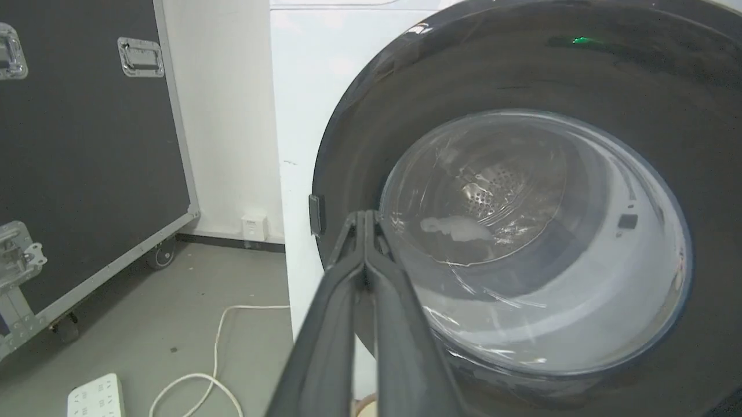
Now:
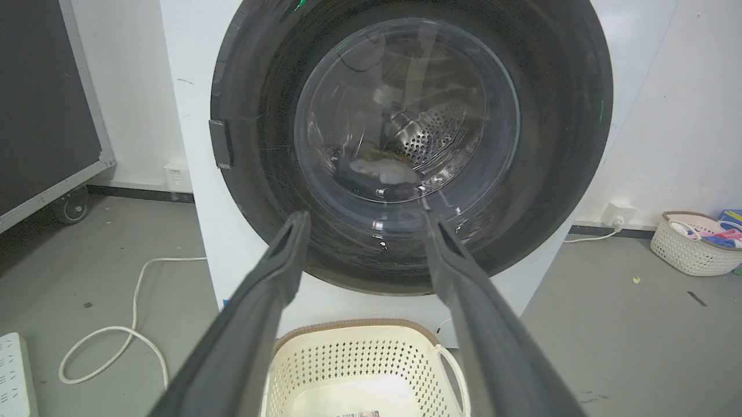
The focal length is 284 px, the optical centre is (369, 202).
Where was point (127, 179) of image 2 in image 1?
[208, 228]
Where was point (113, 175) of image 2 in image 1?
[197, 225]
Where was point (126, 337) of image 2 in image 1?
[207, 385]
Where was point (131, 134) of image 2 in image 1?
[216, 189]
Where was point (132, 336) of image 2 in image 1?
[213, 384]
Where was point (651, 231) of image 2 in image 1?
out of view
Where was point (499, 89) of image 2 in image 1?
[584, 158]
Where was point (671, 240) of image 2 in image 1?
out of view
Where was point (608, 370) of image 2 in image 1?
out of view
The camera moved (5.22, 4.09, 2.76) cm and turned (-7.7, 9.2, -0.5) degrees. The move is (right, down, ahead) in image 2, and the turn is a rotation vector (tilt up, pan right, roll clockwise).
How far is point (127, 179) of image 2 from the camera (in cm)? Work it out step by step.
Same point in image 1: (208, 228)
Lens distortion: too large to triangulate
Depth ≈ 103.9 cm
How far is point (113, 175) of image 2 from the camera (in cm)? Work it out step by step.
Same point in image 1: (197, 225)
Lens distortion: too large to triangulate
Depth ≈ 103.1 cm
